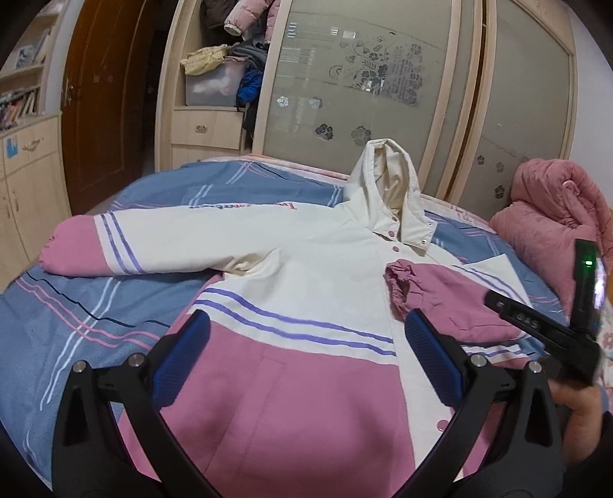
Of the spot at pixel column 241, row 323 and the spot at pixel column 322, row 229, which one is farther from the camera? Answer in a sentence.

Looking at the spot at pixel column 322, row 229 and the spot at pixel column 241, row 323, the one further back is the spot at pixel column 322, row 229.

Of the spot at pixel column 193, row 404 and the spot at pixel column 453, row 181, which one is farther from the camera? Answer in a sentence.

Looking at the spot at pixel column 453, row 181 and the spot at pixel column 193, row 404, the one further back is the spot at pixel column 453, row 181.

Of the spot at pixel column 311, row 441 and the spot at pixel column 148, row 103, which one is farther from the camera? Answer in a sentence.

Looking at the spot at pixel column 148, row 103 and the spot at pixel column 311, row 441, the one further back is the spot at pixel column 148, row 103.

Tell me the distance between the spot at pixel column 322, row 229 and the spot at pixel column 167, row 420. I need it in millimetres. Answer in a sentence.

The straight-line distance between the spot at pixel column 322, row 229 and the spot at pixel column 167, row 420 is 375mm.

Does the spot at pixel column 167, row 420 sit beyond the 68mm mark from the camera? Answer yes or no.

Yes

I want to know how far the spot at pixel column 193, row 404 is from the spot at pixel column 311, row 441. I need it in millimetres. Answer in a sentence.

Between the spot at pixel column 193, row 404 and the spot at pixel column 311, row 441, the distance is 100mm.

